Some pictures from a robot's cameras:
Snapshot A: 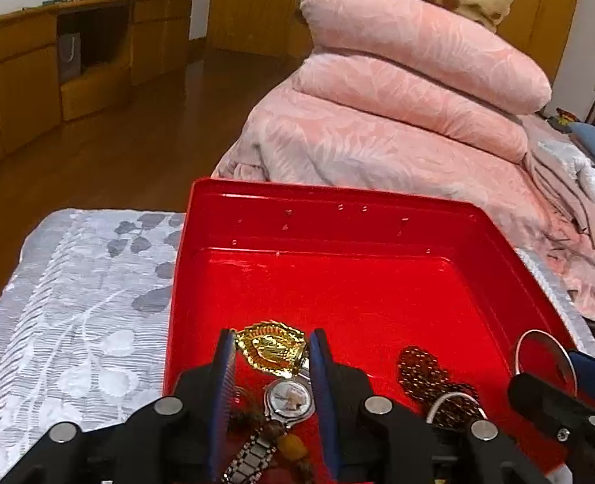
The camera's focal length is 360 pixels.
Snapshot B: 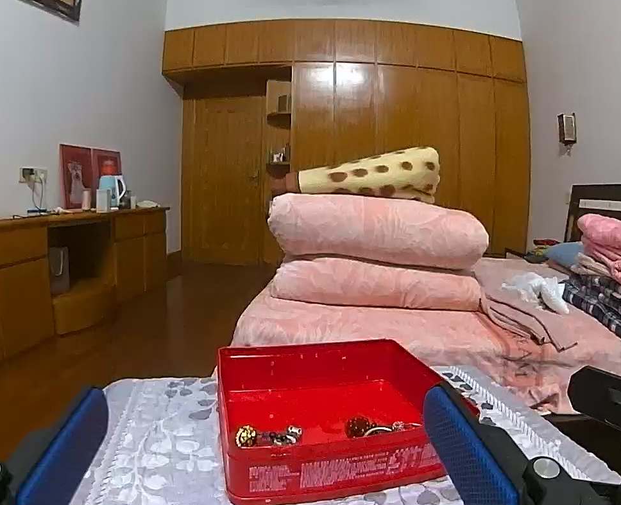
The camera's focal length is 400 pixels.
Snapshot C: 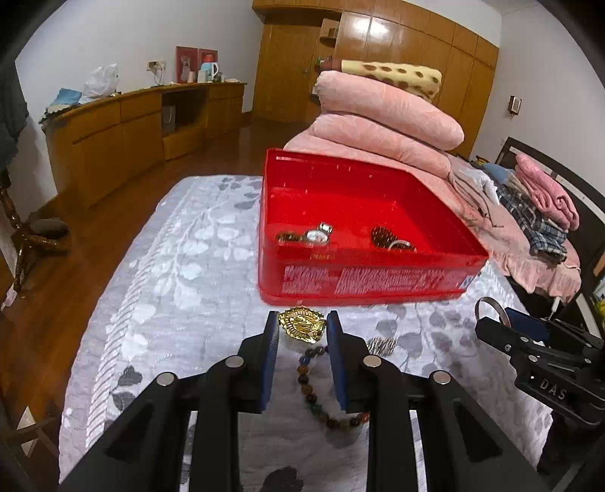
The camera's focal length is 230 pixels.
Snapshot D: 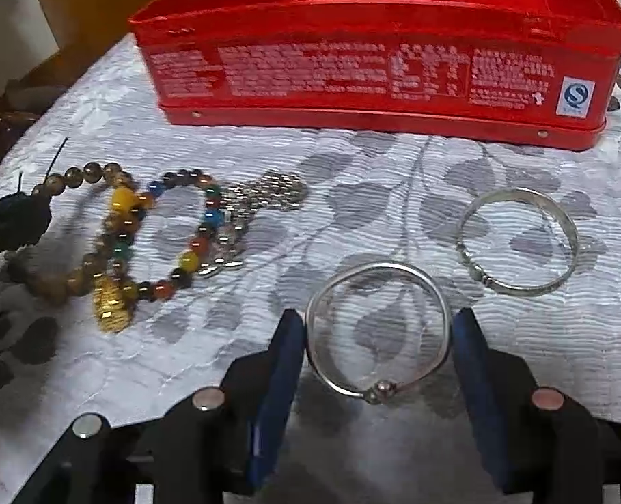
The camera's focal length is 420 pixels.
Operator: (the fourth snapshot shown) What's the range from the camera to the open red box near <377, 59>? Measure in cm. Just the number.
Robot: 16.2
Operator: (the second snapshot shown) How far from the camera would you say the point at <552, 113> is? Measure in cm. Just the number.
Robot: 282.1
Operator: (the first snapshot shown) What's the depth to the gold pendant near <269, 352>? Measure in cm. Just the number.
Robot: 12.1
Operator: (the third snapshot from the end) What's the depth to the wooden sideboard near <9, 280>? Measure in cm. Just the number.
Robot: 130.7
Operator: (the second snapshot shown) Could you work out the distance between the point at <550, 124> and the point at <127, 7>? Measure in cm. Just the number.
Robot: 377.9
